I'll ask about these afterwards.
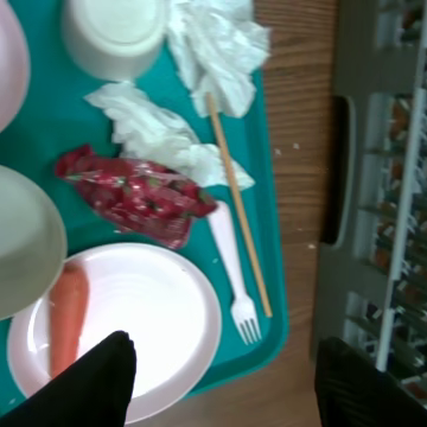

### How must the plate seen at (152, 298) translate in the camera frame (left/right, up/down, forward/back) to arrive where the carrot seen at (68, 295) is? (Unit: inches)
2.3 inches left, 0.5 inches up and 2.1 inches back

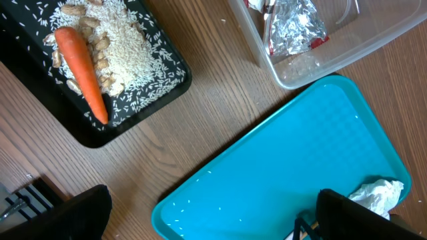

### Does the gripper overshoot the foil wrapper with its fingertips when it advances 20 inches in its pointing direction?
yes

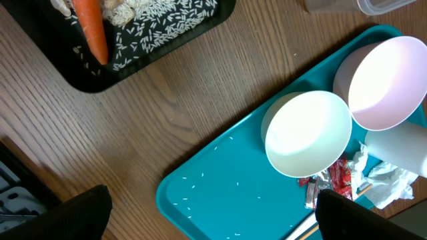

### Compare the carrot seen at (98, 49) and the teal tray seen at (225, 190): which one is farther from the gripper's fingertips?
the teal tray

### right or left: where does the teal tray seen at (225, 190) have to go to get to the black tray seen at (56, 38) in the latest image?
left

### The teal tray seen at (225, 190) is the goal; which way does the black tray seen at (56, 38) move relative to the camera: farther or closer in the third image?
farther

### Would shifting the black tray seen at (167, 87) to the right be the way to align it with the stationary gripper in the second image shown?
yes

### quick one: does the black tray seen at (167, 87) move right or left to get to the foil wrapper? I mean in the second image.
right

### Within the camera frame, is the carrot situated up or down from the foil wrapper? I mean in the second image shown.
down

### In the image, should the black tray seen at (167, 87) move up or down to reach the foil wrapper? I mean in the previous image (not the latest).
up

